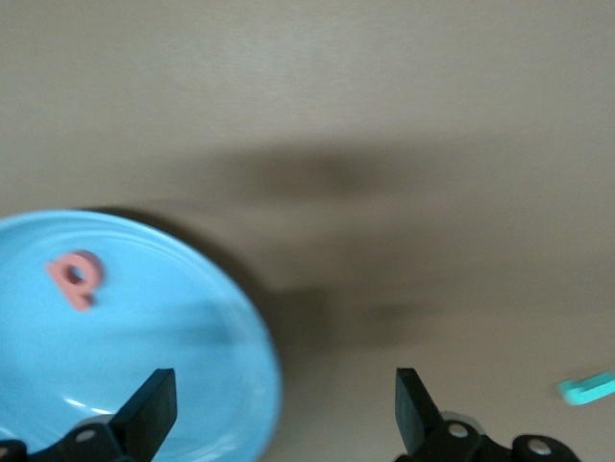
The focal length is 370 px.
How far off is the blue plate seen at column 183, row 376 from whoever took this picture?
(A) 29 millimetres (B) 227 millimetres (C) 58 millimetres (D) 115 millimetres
B

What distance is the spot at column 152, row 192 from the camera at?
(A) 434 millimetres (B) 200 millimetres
B

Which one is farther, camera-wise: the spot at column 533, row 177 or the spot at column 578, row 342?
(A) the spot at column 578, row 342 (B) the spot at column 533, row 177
A

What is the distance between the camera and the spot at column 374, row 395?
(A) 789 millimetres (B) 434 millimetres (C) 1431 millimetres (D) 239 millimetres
D

